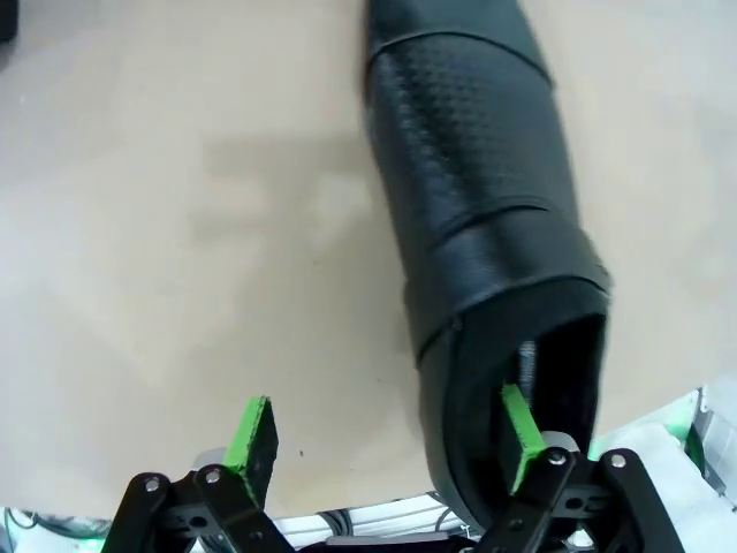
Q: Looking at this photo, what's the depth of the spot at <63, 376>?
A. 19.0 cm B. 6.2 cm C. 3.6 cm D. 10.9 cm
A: A
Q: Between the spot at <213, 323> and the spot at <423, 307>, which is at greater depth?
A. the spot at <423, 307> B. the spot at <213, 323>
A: B
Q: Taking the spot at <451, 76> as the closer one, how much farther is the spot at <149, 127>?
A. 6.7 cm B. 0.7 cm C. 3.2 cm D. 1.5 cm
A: C
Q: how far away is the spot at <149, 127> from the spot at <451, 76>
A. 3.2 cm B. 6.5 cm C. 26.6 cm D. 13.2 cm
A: D
